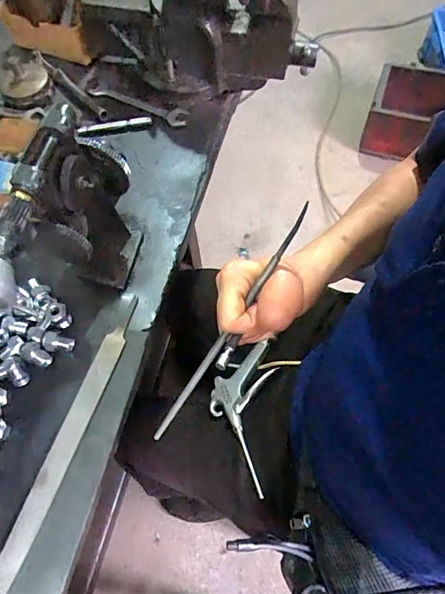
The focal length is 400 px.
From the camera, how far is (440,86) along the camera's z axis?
145.0cm

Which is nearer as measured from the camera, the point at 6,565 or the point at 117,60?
the point at 6,565

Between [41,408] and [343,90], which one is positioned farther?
[343,90]

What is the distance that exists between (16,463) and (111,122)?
0.474m

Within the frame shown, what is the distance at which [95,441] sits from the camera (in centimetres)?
40.0

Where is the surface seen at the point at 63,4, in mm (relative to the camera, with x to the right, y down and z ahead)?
(-265, -485, 695)

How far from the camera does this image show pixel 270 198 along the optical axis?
4.443ft

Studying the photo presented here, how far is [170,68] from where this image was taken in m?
0.615

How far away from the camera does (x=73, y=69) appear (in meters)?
0.672

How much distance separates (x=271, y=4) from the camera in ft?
1.746

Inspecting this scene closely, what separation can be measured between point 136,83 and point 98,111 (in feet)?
0.245

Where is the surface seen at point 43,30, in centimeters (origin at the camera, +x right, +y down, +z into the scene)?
(-27.3, -40.4, 63.3)

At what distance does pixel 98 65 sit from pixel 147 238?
350mm

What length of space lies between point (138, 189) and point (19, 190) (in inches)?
9.28

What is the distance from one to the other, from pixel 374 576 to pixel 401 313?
297 mm

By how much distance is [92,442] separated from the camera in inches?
15.71

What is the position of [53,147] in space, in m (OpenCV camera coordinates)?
(-0.151, -0.133, 0.366)

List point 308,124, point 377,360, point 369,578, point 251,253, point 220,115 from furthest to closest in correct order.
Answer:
point 308,124 > point 251,253 > point 220,115 > point 369,578 > point 377,360

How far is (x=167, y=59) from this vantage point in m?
0.600

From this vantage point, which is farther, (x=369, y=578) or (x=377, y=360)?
(x=369, y=578)

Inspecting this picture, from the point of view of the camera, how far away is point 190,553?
84.2 cm

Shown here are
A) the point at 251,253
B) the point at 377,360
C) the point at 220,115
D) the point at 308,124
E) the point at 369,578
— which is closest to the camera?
the point at 377,360

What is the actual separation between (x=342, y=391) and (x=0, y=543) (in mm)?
350
